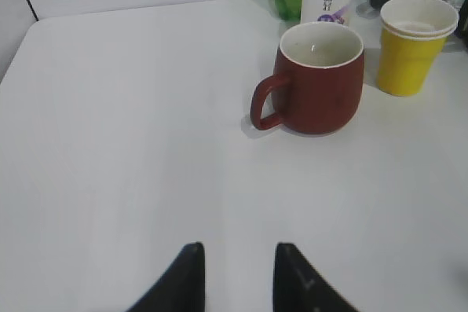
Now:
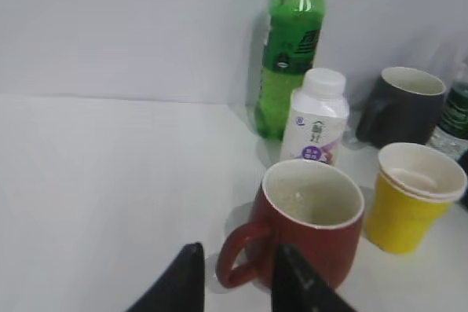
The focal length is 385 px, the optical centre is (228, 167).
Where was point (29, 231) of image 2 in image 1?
[106, 113]
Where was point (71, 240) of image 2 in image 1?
[138, 116]
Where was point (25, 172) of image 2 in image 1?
[91, 74]
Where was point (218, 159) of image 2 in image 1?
[246, 44]
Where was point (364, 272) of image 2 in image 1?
[373, 112]
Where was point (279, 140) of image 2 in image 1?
[299, 19]
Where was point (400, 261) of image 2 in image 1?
[405, 100]
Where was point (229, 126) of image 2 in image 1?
[253, 15]
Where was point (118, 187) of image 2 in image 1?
[166, 76]
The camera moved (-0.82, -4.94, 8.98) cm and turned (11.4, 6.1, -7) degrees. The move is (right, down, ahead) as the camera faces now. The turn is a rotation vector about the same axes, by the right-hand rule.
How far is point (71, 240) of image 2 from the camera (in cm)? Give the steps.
Match in image 1: (138, 116)
Lens distortion: small
With the camera's turn undone = (138, 116) rotated by (-11.4, -6.1, 7) degrees = (97, 179)
Disparity in y = 179 - 240 = -61 px
Pixels from centre = 179 - 167 = 12 px
Depth = (focal length * move down - pixels from centre * move ahead) / disparity = (385 * (-4.94) - 12 * 8.98) / (-61) = (-1901.9 - 107.76) / (-61) = -2009.66 / (-61) = 32.9 cm
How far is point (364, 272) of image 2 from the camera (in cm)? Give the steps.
Match in image 1: (373, 112)
Lens distortion: small
With the camera's turn undone = (373, 112) rotated by (-11.4, -6.1, 7) degrees = (328, 204)
Disparity in y = 204 - 272 = -68 px
Pixels from centre = 204 - 167 = 37 px
Depth = (focal length * move down - pixels from centre * move ahead) / disparity = (385 * (-4.94) - 37 * 8.98) / (-68) = (-1901.9 - 332.26) / (-68) = -2234.16 / (-68) = 32.9 cm
